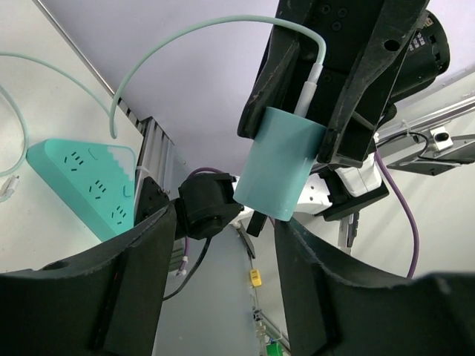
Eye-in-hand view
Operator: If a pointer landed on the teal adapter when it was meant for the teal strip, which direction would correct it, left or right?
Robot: left
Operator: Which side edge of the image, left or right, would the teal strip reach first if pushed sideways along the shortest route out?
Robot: left
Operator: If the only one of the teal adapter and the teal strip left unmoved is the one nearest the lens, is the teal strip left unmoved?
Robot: no
